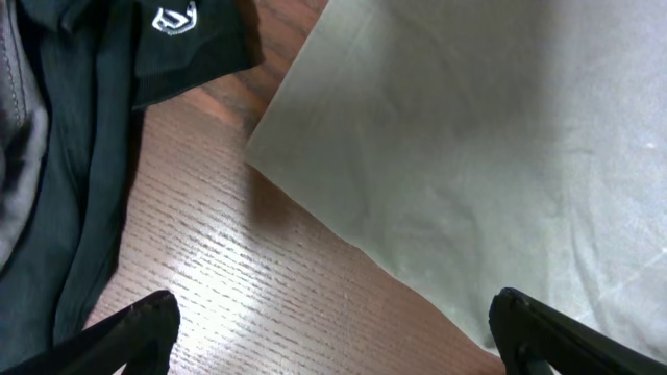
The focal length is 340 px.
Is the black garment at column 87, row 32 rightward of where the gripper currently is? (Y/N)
N
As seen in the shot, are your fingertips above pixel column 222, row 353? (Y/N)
Y
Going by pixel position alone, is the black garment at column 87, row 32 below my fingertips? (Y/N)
N
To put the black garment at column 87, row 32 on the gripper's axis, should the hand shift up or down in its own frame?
up
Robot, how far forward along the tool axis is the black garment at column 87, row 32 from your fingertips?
66 millimeters
